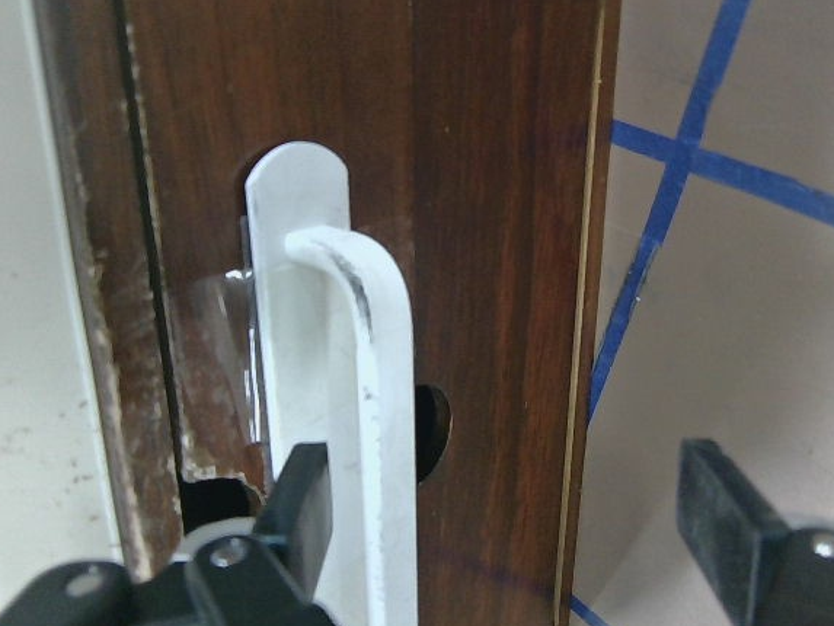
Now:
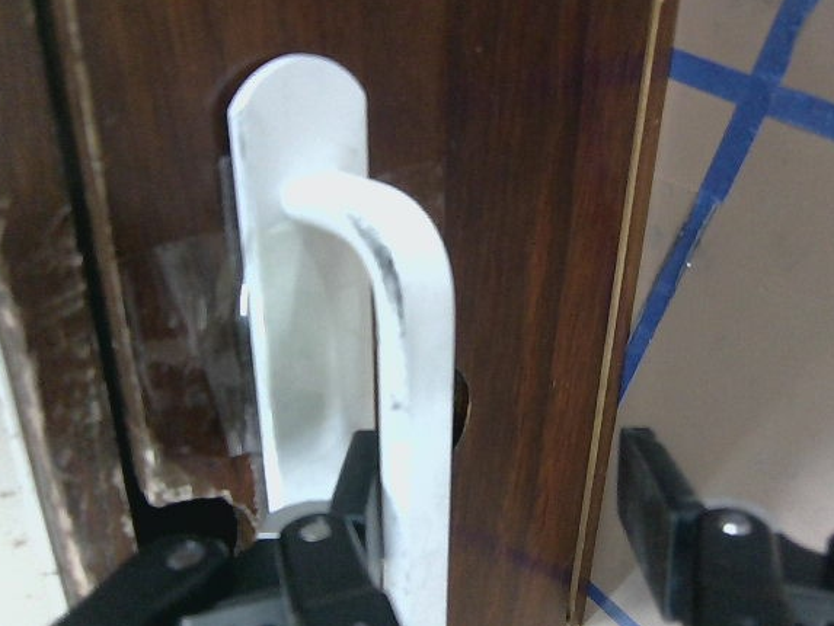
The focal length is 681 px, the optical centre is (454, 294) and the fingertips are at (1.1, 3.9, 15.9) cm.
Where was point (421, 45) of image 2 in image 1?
[391, 130]
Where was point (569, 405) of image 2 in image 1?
[542, 424]
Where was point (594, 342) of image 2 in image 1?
[561, 368]
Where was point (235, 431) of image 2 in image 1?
[249, 425]
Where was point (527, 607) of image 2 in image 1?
[512, 617]
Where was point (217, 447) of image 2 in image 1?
[236, 437]
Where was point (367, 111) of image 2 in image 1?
[348, 180]
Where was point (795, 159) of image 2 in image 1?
[715, 207]
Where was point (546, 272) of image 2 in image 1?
[513, 307]
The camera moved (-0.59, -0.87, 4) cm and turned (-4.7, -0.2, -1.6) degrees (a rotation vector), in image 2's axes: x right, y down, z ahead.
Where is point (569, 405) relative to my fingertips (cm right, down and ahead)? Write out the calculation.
Match in image 1: (542, 424)
Lens distortion: small
With the camera's turn undone = (542, 424) rotated by (4.7, 0.2, 1.6) degrees = (540, 369)
Disparity in y = 369 - 405 = -36 px
Pixels from centre = 369 - 294 = 75 px
Depth = (focal length · move down - pixels from centre · move ahead) / disparity = (681 · (-0.87) - 75 · 4) / (-36) = (-592.47 - 300) / (-36) = -892.47 / (-36) = 24.8 cm
Right of the camera = (x - centre x) · depth / focal length = (569 - 454) · 24.8 / 681 = 4.2 cm
Down from the camera = (y - centre y) · depth / focal length = (405 - 294) · 24.8 / 681 = 4.0 cm
From the fingertips = (right, down, depth) - fingertips = (4.2, 4.0, 24.8) - (1.1, 3.9, 15.9) = (3.1, 0.1, 8.9) cm
Would closing now pinch that exact spot? no
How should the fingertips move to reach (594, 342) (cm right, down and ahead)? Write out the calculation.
Match in image 1: (561, 368)
Lens distortion: small
With the camera's turn undone = (561, 368) rotated by (4.7, 0.2, 1.6) degrees = (562, 315)
Disparity in x = 562 - 594 = -32 px
Pixels from centre = 562 - 454 = 108 px
Depth = (focal length · move right - pixels from centre · move ahead) / disparity = (681 · (-0.59) - 108 · 4) / (-32) = (-401.79 - 432) / (-32) = -833.79 / (-32) = 26.1 cm
Right of the camera = (x - centre x) · depth / focal length = (594 - 454) · 26.1 / 681 = 5.4 cm
Down from the camera = (y - centre y) · depth / focal length = (342 - 294) · 26.1 / 681 = 1.8 cm
From the fingertips = (right, down, depth) - fingertips = (5.4, 1.8, 26.1) - (1.1, 3.9, 15.9) = (4.3, -2.1, 10.2) cm
Would closing now pinch that exact spot? no
